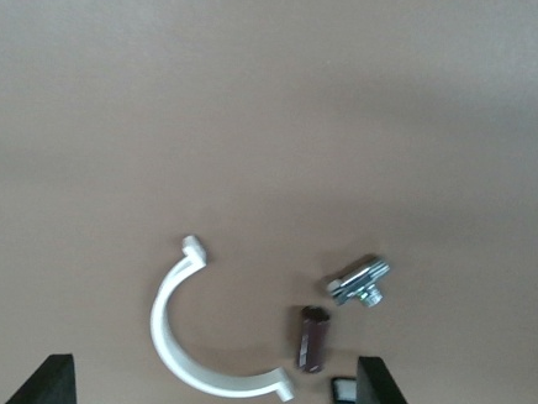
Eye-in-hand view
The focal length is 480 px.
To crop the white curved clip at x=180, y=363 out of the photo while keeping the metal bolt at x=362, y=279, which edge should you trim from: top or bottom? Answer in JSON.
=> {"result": "bottom"}
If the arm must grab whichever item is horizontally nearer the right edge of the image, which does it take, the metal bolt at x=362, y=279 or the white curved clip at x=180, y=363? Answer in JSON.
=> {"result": "the metal bolt"}
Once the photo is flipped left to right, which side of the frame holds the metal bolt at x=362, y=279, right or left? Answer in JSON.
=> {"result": "left"}
